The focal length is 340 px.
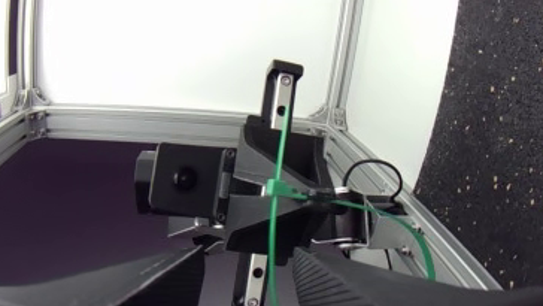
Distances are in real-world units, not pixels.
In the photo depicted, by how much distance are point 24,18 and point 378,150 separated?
83.0 cm

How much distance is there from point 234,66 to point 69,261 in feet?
4.13

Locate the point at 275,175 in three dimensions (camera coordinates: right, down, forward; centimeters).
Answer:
(0.2, 0.9, 14.2)

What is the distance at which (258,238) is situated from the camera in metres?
0.17

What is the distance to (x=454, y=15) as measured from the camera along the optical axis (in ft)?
1.36

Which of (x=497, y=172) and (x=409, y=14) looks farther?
(x=409, y=14)

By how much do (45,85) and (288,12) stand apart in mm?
610

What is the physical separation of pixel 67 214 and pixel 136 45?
4.512ft

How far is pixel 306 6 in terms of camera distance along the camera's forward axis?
734 mm

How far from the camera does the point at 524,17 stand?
0.28 m

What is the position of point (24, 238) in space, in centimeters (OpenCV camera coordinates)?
(-125.6, 42.7, 135.9)

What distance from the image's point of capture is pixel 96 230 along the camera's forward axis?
5.215ft

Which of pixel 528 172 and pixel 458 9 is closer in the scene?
pixel 528 172

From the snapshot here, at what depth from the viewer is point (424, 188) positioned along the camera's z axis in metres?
0.47

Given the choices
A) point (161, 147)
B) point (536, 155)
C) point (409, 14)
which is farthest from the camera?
point (409, 14)

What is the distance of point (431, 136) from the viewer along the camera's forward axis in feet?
1.50

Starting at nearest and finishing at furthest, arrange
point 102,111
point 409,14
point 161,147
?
point 161,147, point 409,14, point 102,111

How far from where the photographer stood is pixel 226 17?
71.3 centimetres

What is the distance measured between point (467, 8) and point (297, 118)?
504mm

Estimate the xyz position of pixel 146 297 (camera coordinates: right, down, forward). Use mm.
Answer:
(-24, 28, 59)

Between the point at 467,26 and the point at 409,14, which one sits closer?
the point at 467,26

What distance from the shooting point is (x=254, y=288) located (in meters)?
0.19

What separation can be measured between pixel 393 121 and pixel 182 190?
0.47 meters
